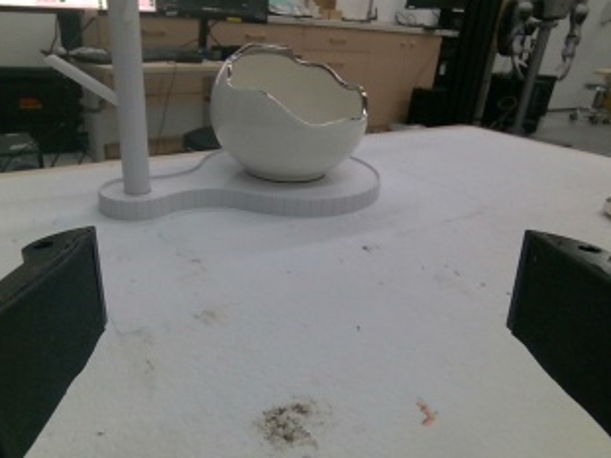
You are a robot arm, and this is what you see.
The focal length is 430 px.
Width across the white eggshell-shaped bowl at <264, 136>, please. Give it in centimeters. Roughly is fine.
12 centimeters
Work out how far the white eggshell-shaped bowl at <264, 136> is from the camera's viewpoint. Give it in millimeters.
326 millimeters
